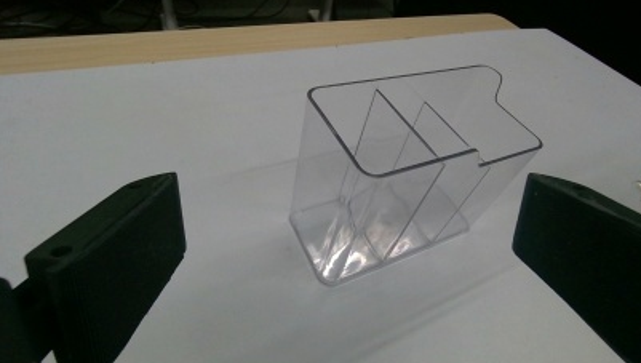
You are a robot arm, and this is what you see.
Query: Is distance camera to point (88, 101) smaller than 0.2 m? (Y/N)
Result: N.
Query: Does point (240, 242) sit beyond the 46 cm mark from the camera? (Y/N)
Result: N.
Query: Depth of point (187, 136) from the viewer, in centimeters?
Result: 27.4 cm, roughly.
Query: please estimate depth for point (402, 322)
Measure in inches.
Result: The depth is 8.0 in.
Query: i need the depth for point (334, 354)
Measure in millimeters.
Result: Looks like 187 mm.
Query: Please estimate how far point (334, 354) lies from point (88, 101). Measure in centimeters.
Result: Around 27.0 cm, point to point.
